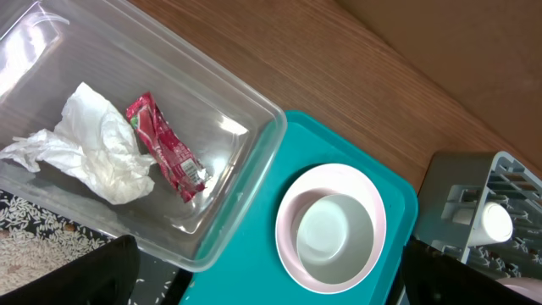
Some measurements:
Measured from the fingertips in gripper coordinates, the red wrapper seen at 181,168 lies 106mm left, 84mm down and 209mm forward.
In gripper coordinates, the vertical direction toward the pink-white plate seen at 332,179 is down.
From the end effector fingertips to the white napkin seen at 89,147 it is 272mm.
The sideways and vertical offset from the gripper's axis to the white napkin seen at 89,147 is 191mm left and 48mm down.
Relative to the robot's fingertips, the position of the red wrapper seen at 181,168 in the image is higher.
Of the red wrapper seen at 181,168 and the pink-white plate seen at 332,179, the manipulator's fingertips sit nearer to the red wrapper.
